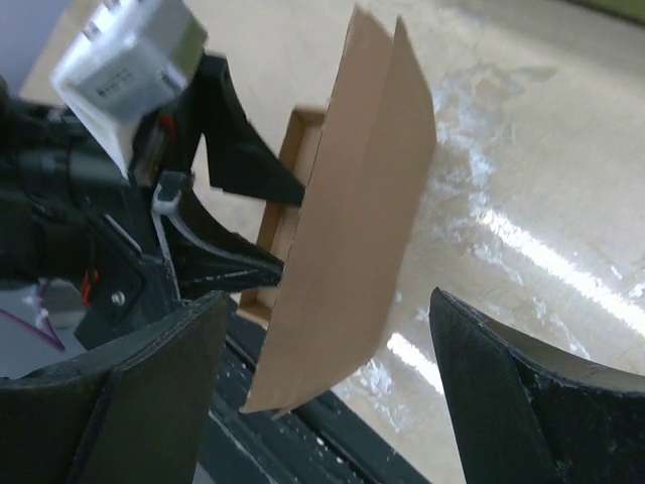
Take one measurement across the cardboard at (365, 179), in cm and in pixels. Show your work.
Physical size ≈ 22.4 cm
Opposite edges: (304, 401), (406, 33)
Apparent size = sqrt((406 - 304)^2 + (401 - 33)^2) = 382 px
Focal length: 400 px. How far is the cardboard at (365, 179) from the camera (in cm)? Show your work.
Distance from the camera = focal length * physical size / apparent size = 400 * 22.4 / 382 = 23.5 cm
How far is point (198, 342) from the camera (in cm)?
11.2
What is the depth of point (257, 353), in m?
0.396
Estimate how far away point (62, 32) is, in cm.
52.7
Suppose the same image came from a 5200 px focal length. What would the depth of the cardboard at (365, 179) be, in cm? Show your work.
Distance from the camera = focal length * physical size / apparent size = 5200 * 22.4 / 382 = 304.9 cm
